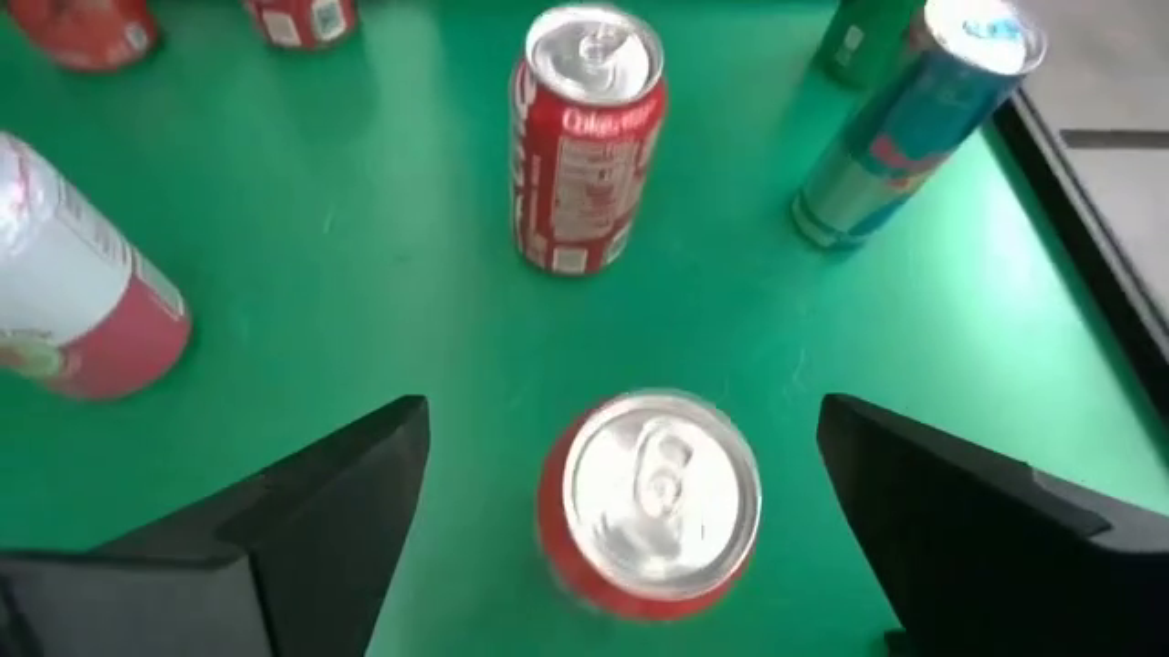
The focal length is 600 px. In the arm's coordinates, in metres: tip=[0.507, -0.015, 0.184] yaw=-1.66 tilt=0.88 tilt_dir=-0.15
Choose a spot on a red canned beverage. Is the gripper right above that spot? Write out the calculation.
Red canned beverage: at (95, 320)
Going straight down, the gripper lands at: (604, 497)
Error right in the picture ≈ -0.188 m
Error up in the picture ≈ 0.075 m
Picture right, in the arm's axes = (cos(yaw), sin(yaw)) = (cos(-1.66), sin(-1.66)) = (-0.089, -0.996)
Picture up, in the arm's axes = (-sin(yaw), cos(yaw)) = (0.996, -0.089)
Move = error right × picture right + error up × picture up = -0.188 × (-0.089, -0.996) + 0.075 × (0.996, -0.089) = (0.091, 0.181) m
Target = tip + move = (0.507, -0.015) + (0.091, 0.181) = (0.598, 0.166) m
Length of the move = √(0.091² + 0.181²) = 0.203 m
Lined up (within 0.02 m)? 0.203 ≥ 0.02, so no
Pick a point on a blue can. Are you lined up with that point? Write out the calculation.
Blue can: at (976, 55)
Going straight down, the gripper lands at: (604, 497)
Error right in the picture ≈ 0.154 m
Error up in the picture ≈ 0.175 m
Picture right, in the arm's axes = (cos(yaw), sin(yaw)) = (cos(-1.66), sin(-1.66)) = (-0.089, -0.996)
Picture up, in the arm's axes = (-sin(yaw), cos(yaw)) = (0.996, -0.089)
Move = error right × picture right + error up × picture up = 0.154 × (-0.089, -0.996) + 0.175 × (0.996, -0.089) = (0.161, -0.169) m
Target = tip + move = (0.507, -0.015) + (0.161, -0.169) = (0.668, -0.184) m
Length of the move = √(0.161² + (-0.169)²) = 0.233 m
Lined up (within 0.02 m)? 0.233 ≥ 0.02, so no
